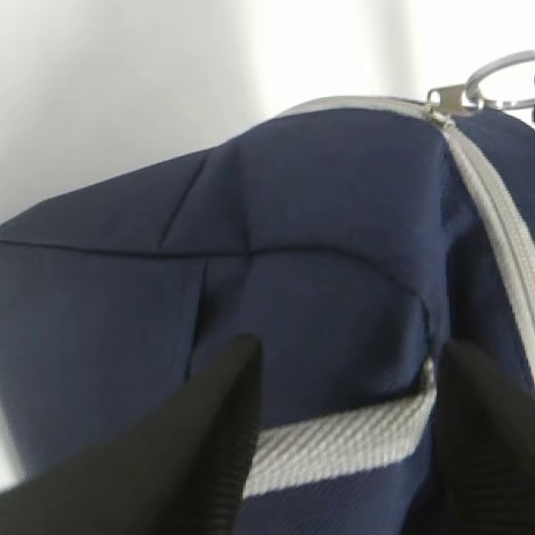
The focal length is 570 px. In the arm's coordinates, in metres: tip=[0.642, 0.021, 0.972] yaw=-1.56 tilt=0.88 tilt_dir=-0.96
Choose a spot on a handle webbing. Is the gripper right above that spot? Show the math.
Handle webbing: at (336, 452)
Going straight down, the gripper lands at: (312, 399)
Error right in the image ≈ 0.001 m
Error up in the image ≈ -0.011 m
Image right, in the arm's axes = (cos(yaw), sin(yaw)) = (cos(-1.56), sin(-1.56)) = (0.011, -1.000)
Image up, in the arm's axes = (-sin(yaw), cos(yaw)) = (1.000, 0.011)
Move = error right × image right + error up × image up = 0.001 × (0.011, -1.000) + (-0.011) × (1.000, 0.011) = (-0.011, -0.001) m
New position = tip + move = (0.642, 0.021) + (-0.011, -0.001) = (0.631, 0.020) m
Distance to move = √((-0.011)² + (-0.001)²) = 0.011 m
Lined up (within 0.02 m)? 0.011 < 0.02, so yes
